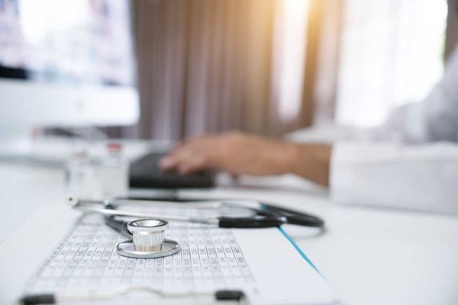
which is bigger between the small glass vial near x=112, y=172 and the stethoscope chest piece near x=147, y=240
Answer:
The small glass vial
